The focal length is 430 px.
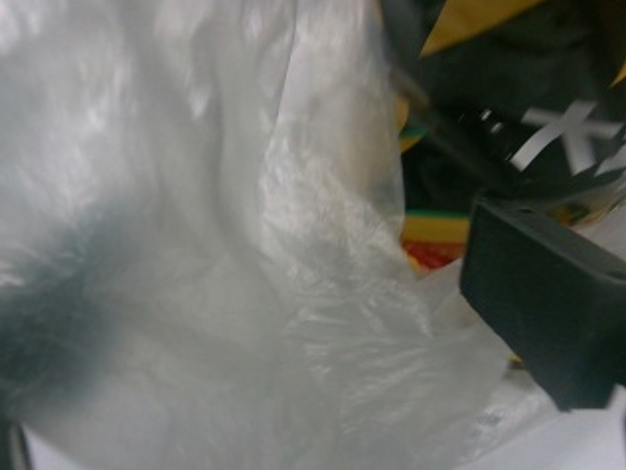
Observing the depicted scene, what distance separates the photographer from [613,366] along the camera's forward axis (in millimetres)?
69

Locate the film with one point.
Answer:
[153, 243]

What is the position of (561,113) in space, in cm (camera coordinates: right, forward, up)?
(6.4, 11.6, 3.1)

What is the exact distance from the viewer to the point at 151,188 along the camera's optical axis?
130 mm

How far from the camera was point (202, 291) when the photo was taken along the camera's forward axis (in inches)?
5.15

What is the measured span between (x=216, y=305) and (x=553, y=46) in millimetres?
112

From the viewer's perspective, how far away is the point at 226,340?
0.129 meters

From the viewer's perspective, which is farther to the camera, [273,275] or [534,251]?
[273,275]

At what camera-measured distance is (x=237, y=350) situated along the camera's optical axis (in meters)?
0.129

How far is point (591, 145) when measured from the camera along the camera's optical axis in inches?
4.74

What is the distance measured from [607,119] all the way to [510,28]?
3.7 cm

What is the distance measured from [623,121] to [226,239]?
0.368 ft

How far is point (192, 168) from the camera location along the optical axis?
0.435 feet

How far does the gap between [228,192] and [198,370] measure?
54 millimetres

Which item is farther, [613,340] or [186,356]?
[186,356]

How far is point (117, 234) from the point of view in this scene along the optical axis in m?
0.126

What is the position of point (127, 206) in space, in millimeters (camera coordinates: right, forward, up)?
(-57, 127, 9)

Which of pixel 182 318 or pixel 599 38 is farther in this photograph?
pixel 182 318
